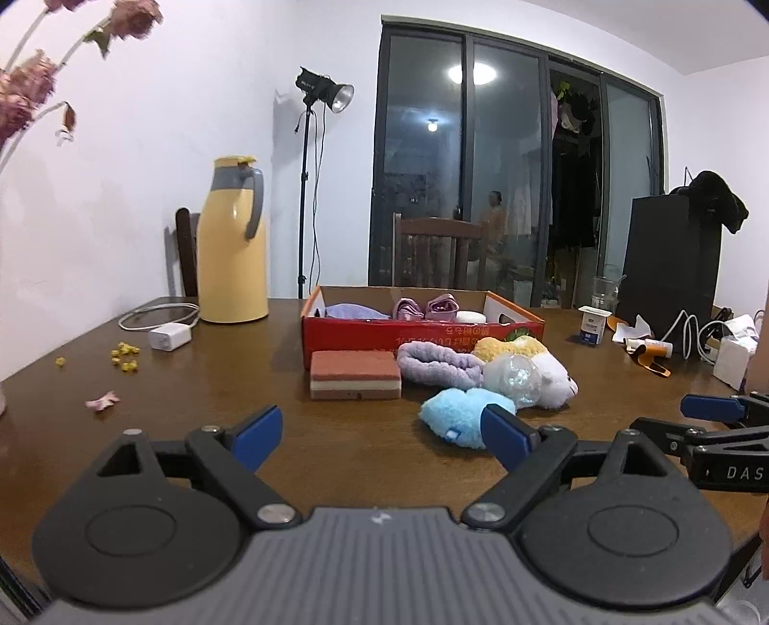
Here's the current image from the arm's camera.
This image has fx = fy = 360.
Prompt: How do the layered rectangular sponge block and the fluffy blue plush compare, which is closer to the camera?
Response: The fluffy blue plush

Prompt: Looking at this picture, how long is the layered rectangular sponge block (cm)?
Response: About 10 cm

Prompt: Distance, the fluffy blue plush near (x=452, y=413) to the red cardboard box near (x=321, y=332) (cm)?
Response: About 20 cm

